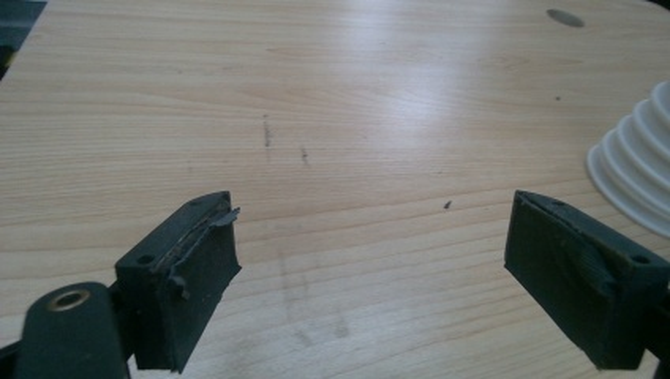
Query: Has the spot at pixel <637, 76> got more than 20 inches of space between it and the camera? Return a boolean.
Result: false
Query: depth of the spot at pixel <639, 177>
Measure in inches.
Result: 8.1 inches
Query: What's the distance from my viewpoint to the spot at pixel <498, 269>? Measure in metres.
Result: 0.179 metres
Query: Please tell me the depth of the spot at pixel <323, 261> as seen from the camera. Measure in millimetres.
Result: 166 millimetres
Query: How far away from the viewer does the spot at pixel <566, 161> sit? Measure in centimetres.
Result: 24.5 centimetres
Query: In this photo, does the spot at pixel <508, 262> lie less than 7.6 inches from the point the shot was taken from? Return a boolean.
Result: true
